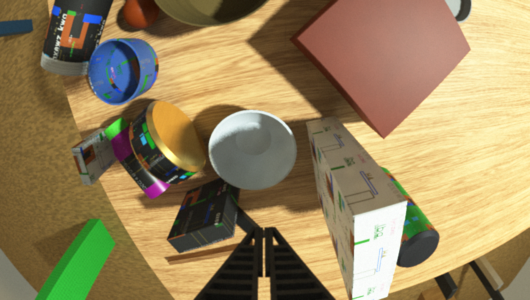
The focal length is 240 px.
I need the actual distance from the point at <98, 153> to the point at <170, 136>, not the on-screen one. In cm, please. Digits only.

11.7

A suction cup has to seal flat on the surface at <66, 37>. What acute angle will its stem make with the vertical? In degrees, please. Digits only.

30

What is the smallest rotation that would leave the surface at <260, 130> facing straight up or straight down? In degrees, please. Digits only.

0

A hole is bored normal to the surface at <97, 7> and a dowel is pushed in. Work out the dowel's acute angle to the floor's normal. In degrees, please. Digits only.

71

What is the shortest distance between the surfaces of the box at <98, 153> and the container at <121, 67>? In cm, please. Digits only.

4.9

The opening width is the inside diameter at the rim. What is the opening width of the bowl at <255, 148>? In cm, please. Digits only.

8.6

